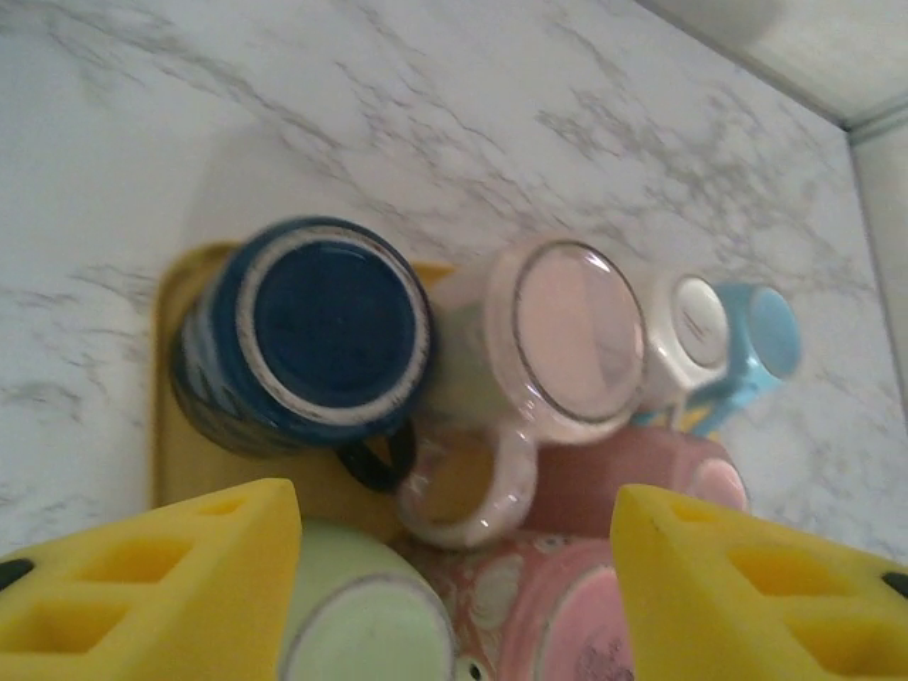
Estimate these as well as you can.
Input: Which way, right or left, should you tell someone standing in front of the camera and facing it to turn so the navy mug at (305, 334) is straight ahead?
Output: right
Input: To push the navy mug at (305, 334) off the farther of the photo's left and right edges, which side of it do I poke, left or right?
Output: left
